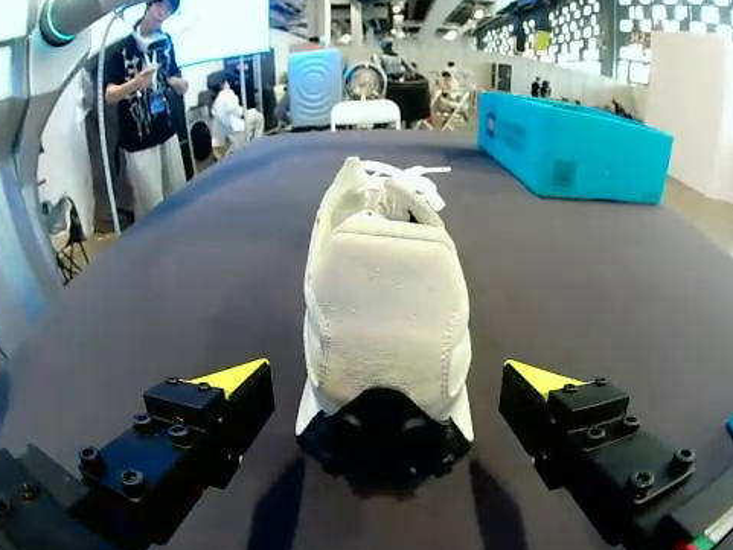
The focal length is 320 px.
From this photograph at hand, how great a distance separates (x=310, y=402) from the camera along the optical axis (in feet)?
0.508

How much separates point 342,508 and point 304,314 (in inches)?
5.85

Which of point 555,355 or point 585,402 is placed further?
point 555,355

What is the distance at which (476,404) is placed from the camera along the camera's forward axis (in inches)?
6.67

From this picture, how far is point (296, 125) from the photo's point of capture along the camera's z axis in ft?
9.934

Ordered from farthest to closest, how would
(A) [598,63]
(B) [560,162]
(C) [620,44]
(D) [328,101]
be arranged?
(A) [598,63] > (C) [620,44] > (D) [328,101] > (B) [560,162]

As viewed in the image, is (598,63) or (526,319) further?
(598,63)

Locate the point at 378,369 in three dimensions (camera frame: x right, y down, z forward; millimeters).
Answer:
(3, 29, 94)

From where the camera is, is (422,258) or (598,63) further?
(598,63)

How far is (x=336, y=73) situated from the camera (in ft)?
8.791

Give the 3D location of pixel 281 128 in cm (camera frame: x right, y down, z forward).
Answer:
(-116.6, -192.1, 385.6)

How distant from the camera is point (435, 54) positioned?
5.298m

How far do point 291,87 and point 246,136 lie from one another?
3.215 ft

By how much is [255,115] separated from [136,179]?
262.5 centimetres

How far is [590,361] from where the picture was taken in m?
0.180

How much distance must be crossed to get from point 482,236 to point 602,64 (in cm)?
665.3

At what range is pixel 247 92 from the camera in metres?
3.430

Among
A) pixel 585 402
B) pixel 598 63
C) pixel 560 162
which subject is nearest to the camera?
pixel 585 402

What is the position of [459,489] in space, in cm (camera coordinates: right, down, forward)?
(4.3, 10.7, 12.8)

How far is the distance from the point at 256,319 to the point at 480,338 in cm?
16.8

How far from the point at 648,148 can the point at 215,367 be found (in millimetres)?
661

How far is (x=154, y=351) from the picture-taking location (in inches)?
8.15

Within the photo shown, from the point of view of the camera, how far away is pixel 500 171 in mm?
538
